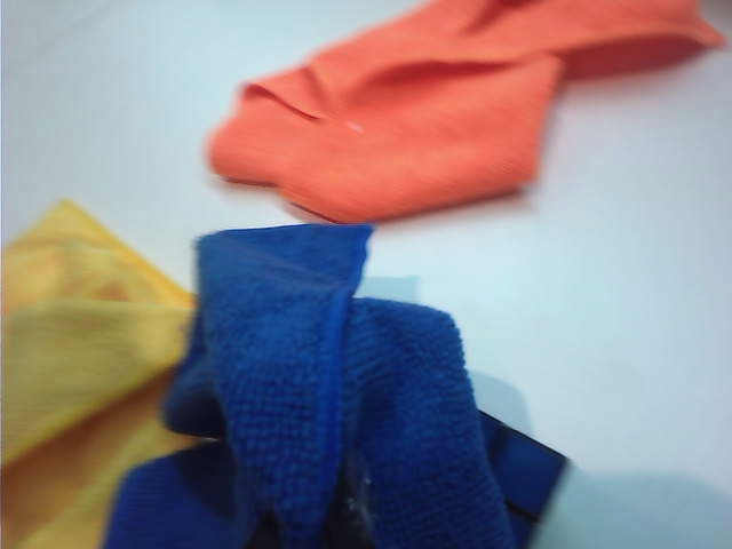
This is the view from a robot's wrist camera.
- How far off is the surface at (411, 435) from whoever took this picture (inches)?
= 4.5
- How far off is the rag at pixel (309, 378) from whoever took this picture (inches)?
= 4.2
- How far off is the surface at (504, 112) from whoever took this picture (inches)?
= 10.3
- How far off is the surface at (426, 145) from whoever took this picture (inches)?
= 10.8
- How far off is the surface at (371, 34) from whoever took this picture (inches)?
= 13.1
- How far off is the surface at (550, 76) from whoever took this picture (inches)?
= 10.5
